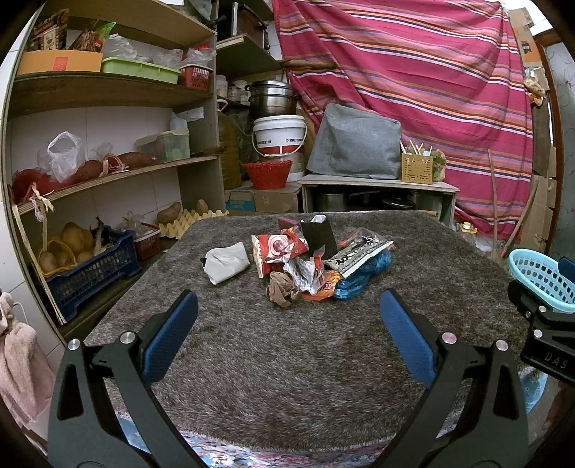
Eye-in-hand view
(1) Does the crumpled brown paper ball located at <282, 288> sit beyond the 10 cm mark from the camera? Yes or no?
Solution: yes
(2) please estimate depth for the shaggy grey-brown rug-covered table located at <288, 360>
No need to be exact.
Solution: 21 cm
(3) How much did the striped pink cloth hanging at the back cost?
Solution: I can't tell what the cloth cost from a photo.
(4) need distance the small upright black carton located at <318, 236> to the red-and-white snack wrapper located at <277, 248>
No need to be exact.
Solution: 8 cm
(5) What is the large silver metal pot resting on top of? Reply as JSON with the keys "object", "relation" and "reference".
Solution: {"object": "silver metal pot", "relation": "on top of", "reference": "white bucket"}
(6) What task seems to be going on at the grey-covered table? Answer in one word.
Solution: Cleanup
